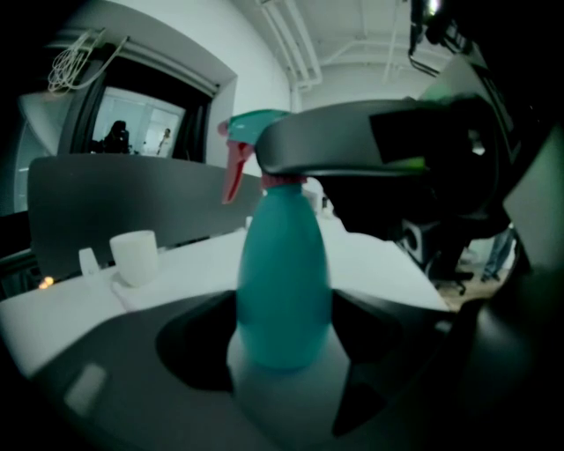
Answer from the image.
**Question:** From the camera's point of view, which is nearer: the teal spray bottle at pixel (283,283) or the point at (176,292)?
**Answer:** The teal spray bottle at pixel (283,283).

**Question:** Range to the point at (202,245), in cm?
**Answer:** 35.4 centimeters.

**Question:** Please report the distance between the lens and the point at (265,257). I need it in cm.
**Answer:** 6.8 centimeters.

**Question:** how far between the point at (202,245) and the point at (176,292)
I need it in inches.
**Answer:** 8.6 inches.

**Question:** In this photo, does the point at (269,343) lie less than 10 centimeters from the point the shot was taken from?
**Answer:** Yes.

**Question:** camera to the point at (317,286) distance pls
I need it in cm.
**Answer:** 6.9 centimeters.

